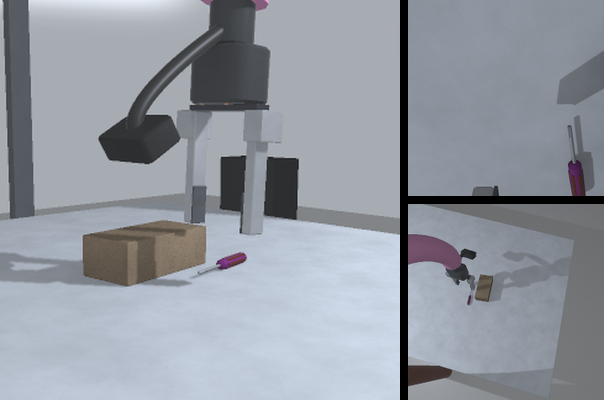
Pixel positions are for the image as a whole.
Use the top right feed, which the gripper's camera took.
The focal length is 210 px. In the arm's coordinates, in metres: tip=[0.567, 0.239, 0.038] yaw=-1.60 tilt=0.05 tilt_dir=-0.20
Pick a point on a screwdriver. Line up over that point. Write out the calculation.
Screwdriver: at (575, 173)
Where the gripper would land: (546, 137)
Error right in the picture ≈ 0.025 m
Error up in the picture ≈ -0.029 m
Picture right, in the arm's axes = (cos(yaw), sin(yaw)) = (cos(-1.60), sin(-1.60)) = (-0.029, -1.000)
Picture up, in the arm's axes = (-sin(yaw), cos(yaw)) = (1.000, -0.029)
Move = error right × picture right + error up × picture up = 0.025 × (-0.029, -1.000) + (-0.029) × (1.000, -0.029) = (-0.030, -0.024) m
New position = tip + move = (0.567, 0.239) + (-0.030, -0.024) = (0.537, 0.215) m
Distance to move = √((-0.030)² + (-0.024)²) = 0.038 m
Already lined up (within 0.02 m)? 0.038 ≥ 0.02, so no
